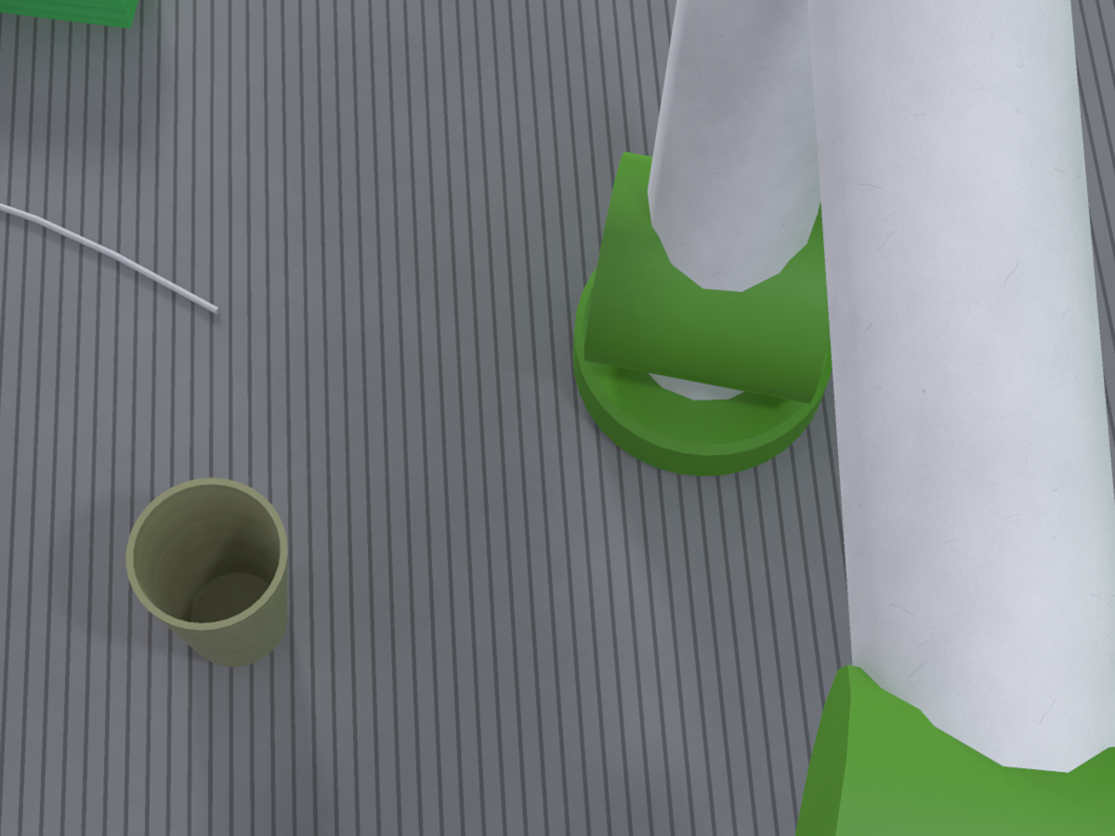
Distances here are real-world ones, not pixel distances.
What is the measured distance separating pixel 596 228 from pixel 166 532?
0.280 metres

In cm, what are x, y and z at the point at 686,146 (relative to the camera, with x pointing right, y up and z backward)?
(5.2, 11.0, -77.0)

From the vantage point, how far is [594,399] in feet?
2.990

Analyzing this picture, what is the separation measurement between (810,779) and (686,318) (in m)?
0.313

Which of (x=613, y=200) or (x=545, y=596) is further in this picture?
(x=545, y=596)

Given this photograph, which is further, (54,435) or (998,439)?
(54,435)

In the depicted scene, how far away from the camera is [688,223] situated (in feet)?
2.617

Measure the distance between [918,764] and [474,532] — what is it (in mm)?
453

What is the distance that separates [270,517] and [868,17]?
39.3 cm

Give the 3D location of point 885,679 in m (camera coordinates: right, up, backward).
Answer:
(0.086, -0.069, -0.502)

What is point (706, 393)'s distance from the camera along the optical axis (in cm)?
89.6

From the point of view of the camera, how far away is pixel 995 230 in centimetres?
50.1

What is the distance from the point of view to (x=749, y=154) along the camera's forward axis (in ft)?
2.483

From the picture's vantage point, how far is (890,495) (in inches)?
19.85

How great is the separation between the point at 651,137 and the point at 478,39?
0.358 feet

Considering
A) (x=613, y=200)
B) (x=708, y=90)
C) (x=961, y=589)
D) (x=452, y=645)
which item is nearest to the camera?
(x=961, y=589)

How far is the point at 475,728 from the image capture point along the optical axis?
2.869 ft

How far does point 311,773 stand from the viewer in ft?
2.838

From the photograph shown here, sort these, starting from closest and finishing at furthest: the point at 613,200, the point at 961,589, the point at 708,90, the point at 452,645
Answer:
the point at 961,589 < the point at 708,90 < the point at 613,200 < the point at 452,645

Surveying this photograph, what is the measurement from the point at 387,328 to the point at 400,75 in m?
0.148

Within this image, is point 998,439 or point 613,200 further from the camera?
point 613,200

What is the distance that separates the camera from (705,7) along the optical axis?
717mm

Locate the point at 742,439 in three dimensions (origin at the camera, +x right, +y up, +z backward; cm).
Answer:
(8.7, -1.0, -89.5)
